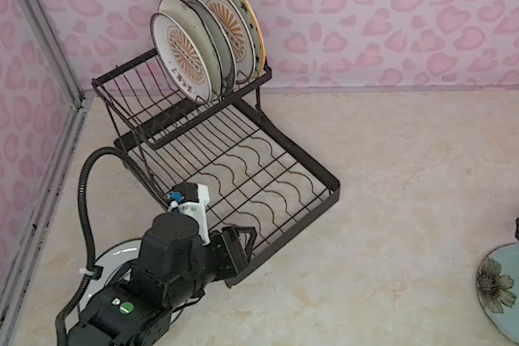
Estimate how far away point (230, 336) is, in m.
0.86
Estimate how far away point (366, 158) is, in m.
1.10
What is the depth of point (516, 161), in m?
1.10
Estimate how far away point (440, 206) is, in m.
1.03
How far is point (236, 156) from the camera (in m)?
1.08
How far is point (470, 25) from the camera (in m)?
1.13
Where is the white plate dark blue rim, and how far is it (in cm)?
(216, 28), 82.3 cm
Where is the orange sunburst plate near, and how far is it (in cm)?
(178, 58), 95.9 cm
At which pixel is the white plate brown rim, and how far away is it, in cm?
(174, 7), 83.5 cm
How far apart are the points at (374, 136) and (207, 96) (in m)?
0.45
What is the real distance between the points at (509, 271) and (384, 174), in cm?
30.2
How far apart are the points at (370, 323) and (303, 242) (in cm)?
19.2
